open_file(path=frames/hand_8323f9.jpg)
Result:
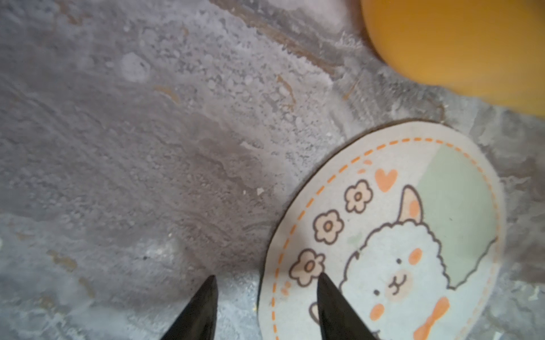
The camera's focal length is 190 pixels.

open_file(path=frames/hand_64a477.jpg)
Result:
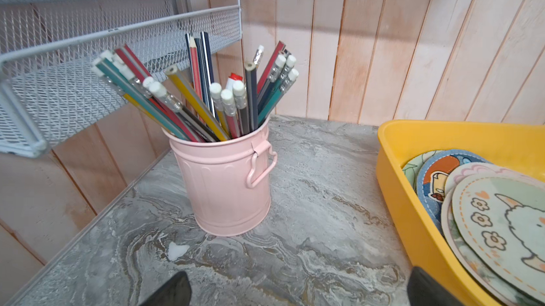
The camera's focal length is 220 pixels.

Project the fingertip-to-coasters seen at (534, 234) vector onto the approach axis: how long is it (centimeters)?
It's 10.0 centimeters.
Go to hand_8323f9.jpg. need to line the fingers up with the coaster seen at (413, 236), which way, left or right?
Right!
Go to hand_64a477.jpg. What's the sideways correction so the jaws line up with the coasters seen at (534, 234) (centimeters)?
My estimate is 23.8 centimeters to the right.
